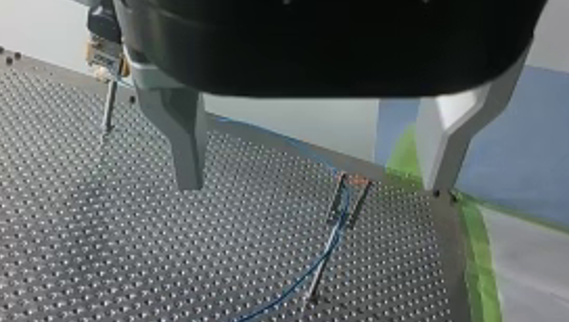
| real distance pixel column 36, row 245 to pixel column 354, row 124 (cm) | 100 |
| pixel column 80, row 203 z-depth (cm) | 77 |
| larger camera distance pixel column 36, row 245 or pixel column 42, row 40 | pixel column 42, row 40 |
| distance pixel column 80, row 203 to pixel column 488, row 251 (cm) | 59 |
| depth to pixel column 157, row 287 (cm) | 68 |
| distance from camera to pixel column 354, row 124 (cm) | 156 |
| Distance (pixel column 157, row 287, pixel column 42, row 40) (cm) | 107 |
